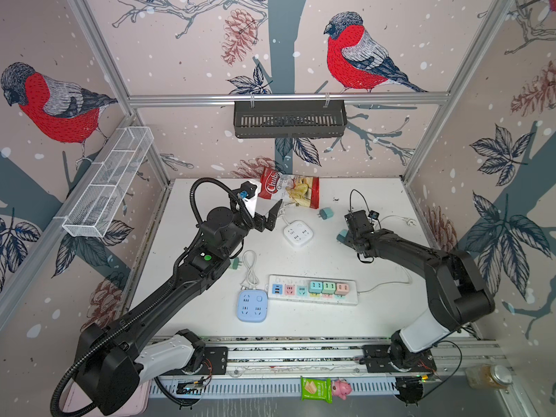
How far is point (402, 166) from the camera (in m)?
1.23
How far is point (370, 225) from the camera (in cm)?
75.7
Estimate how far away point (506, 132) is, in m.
0.70
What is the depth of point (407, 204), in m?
1.14
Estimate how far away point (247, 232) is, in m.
0.63
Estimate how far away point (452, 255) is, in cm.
50.1
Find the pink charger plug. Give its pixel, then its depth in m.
(342, 288), 0.818 m
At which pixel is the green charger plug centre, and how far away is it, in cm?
(328, 288), 81.9 cm
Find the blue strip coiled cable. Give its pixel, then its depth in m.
(252, 279), 0.903 m
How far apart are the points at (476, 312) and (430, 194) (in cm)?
75.1
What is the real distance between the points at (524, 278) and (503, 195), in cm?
22.6
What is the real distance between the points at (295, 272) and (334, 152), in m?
0.58
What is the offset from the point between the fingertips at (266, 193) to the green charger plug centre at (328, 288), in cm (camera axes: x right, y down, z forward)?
19.9, 30.5, 10.7
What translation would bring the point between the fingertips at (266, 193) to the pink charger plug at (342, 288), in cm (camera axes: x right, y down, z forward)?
24.3, 30.7, 10.6
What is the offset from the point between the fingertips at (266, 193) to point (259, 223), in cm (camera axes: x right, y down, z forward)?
-1.7, 7.9, -7.0
